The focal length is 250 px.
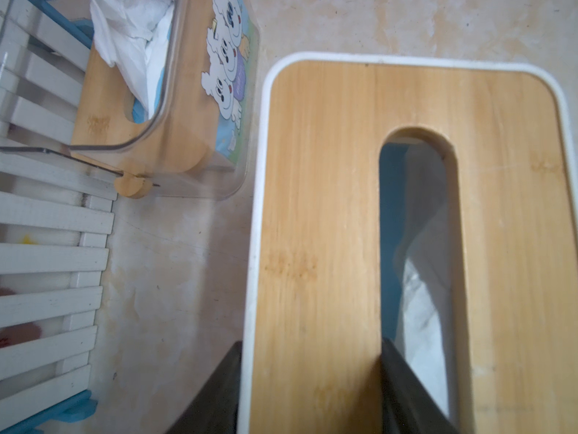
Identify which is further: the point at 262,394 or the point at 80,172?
the point at 80,172

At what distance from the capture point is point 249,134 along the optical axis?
0.763 feet

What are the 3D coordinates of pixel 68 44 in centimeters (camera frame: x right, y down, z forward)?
(-16.9, -12.4, 20.4)

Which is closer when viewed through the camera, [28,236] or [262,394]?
[262,394]

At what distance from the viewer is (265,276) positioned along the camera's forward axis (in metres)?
0.081

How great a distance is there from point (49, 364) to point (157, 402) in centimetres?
8.4

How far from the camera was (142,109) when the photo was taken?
0.185 metres

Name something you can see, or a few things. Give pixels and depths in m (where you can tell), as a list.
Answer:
- tissue paper (424, 294)
- bamboo lid (319, 226): 0.085 m

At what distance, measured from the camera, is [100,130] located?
0.614ft

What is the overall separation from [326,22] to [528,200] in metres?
0.232

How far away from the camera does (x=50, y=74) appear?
7.61 inches

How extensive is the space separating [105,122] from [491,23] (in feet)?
1.037

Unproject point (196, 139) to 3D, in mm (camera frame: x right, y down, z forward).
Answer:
(-57, -46, 160)

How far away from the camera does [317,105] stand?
0.305ft

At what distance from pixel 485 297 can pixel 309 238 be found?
6.1 cm

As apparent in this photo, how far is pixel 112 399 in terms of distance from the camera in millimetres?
223

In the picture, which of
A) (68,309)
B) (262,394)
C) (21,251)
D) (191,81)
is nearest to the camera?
(262,394)

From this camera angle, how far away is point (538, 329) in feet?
0.239
